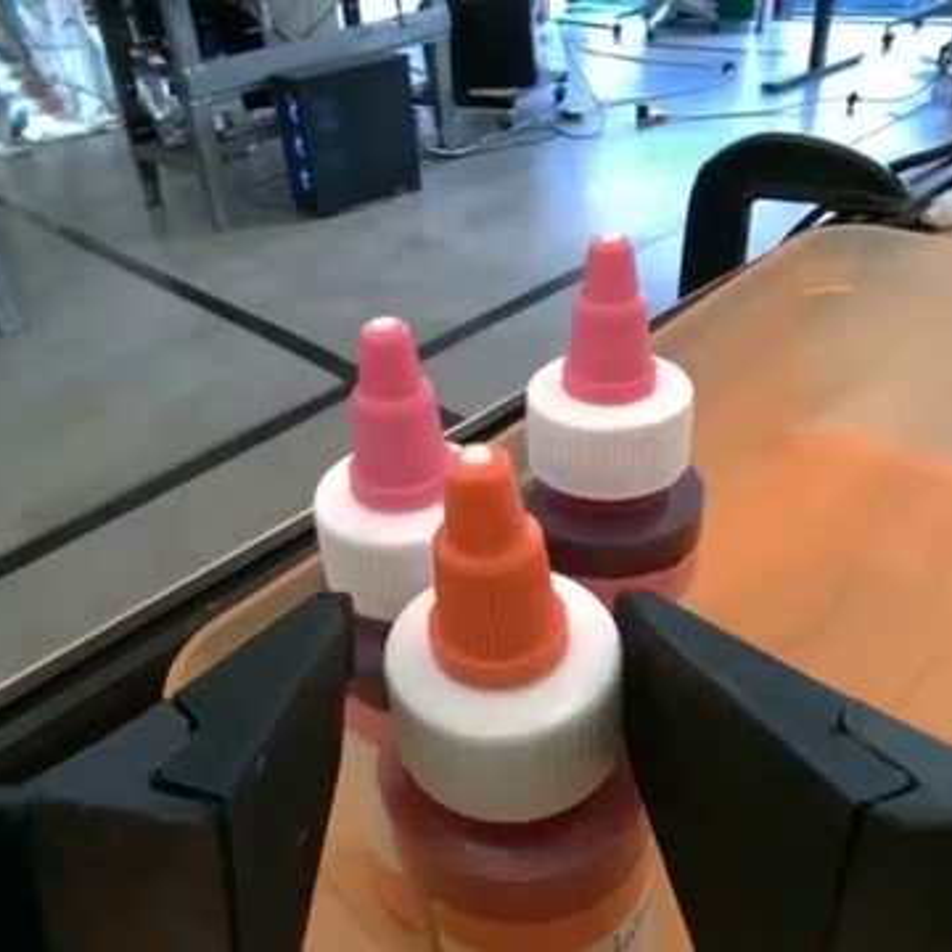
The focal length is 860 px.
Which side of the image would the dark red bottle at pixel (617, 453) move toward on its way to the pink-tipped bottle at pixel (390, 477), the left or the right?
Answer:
left
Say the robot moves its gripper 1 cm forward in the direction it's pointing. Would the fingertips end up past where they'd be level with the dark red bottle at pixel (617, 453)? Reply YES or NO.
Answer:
NO
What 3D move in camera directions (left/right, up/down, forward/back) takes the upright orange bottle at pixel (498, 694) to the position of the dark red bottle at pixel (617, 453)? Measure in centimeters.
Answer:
right 2.2, up 2.7, forward 3.9
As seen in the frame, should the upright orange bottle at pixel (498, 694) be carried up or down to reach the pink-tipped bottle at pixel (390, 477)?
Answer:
up
